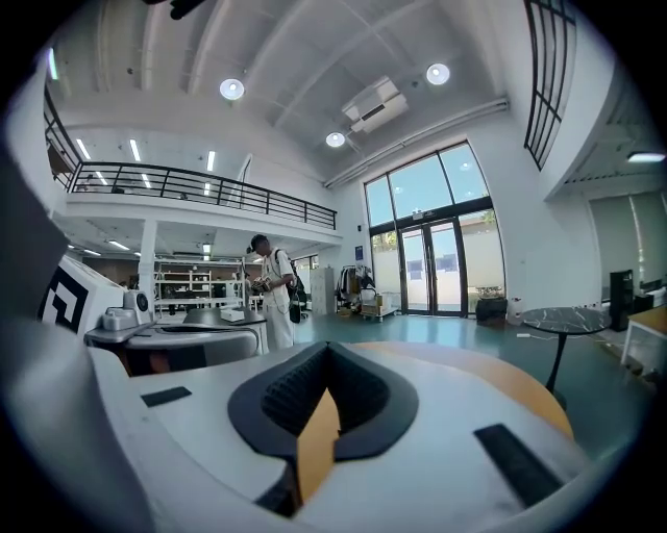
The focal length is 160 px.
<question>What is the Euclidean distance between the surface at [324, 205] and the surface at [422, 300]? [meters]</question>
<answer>Just about 4.083 m.</answer>
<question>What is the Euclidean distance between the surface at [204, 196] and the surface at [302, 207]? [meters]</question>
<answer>Just about 2.598 m.</answer>
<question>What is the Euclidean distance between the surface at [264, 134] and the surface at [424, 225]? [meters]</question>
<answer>Just about 5.055 m.</answer>
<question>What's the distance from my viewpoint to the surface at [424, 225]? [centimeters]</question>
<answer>About 341.8 cm.</answer>
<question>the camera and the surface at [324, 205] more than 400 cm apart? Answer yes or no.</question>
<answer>yes</answer>
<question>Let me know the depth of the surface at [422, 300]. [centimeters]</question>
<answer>The surface at [422, 300] sits about 344.3 cm away.</answer>
